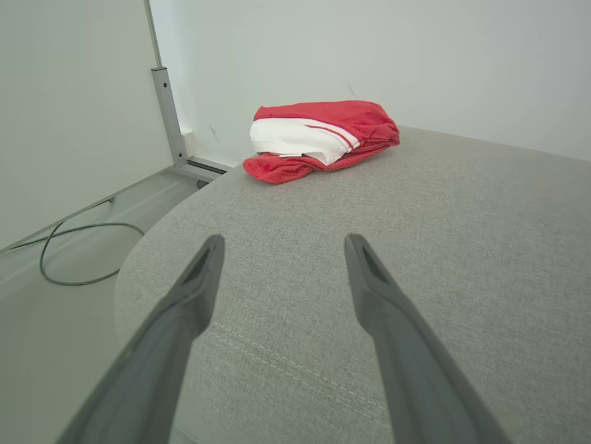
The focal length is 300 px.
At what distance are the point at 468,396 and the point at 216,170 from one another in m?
1.03

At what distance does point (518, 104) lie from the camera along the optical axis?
1.989 feet

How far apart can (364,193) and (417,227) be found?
0.07 metres

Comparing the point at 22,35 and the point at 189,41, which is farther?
the point at 189,41

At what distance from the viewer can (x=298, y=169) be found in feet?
1.23

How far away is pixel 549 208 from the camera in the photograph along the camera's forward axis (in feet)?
1.02

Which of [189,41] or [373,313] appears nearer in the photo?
[373,313]

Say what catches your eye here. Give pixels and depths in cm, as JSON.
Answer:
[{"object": "garment", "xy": [330, 133], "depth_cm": 37.9}]

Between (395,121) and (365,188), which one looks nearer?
(365,188)

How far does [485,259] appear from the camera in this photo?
0.850ft

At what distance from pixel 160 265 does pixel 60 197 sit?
25.73 inches

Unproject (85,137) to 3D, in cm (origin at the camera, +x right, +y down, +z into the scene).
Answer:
(-54.6, -22.1, 74.7)

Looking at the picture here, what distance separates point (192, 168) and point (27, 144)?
1.505 ft

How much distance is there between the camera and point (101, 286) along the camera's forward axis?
69.4 cm

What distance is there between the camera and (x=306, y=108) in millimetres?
435

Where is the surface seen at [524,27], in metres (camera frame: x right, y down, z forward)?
(0.416, -0.353, 0.552)

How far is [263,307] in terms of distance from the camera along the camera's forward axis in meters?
0.24

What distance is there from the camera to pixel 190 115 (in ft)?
3.30
